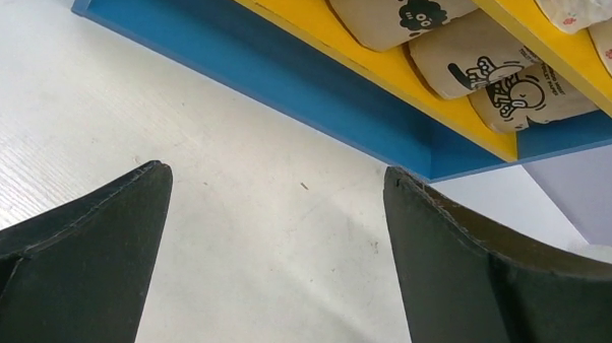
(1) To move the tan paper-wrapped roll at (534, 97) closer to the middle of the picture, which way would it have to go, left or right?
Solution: left
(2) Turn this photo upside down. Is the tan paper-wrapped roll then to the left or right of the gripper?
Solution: left
